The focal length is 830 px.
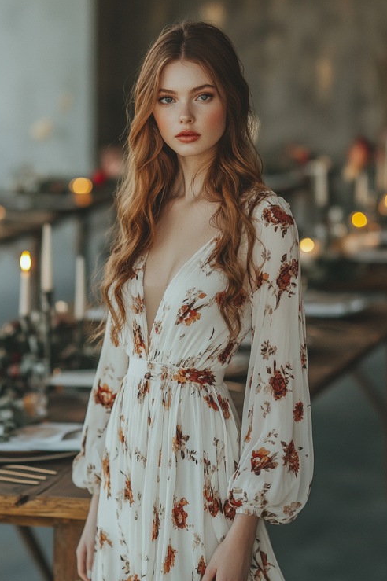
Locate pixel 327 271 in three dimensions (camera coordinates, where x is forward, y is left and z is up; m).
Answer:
(4.02, -0.65, 0.09)

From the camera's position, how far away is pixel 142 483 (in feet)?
4.66

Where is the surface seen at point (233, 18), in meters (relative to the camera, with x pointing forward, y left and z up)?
(10.22, -0.49, 3.36)

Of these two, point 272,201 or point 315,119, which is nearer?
point 272,201

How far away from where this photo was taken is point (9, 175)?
32.2ft

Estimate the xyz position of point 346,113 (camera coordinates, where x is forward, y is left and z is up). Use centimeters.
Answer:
(991, -183, 212)

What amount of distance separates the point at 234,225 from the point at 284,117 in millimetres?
9025

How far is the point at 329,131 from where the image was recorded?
32.7 ft

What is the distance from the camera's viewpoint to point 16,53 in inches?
382

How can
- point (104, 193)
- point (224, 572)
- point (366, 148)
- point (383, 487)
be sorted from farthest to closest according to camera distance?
point (366, 148), point (104, 193), point (383, 487), point (224, 572)

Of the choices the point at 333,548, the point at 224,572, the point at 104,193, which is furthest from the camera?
the point at 104,193

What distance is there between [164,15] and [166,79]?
952cm

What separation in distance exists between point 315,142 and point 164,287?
890 centimetres

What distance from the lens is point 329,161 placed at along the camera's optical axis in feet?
32.7

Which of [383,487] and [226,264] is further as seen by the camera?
[383,487]

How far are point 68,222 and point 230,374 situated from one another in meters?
7.31

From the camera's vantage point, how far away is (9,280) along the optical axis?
9.86 meters

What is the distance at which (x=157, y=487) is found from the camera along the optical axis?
140 cm

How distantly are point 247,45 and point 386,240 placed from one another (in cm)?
542

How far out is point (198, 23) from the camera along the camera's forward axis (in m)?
1.47

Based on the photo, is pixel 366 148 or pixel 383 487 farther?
pixel 366 148

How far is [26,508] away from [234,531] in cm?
44

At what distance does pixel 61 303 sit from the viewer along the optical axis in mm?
3212
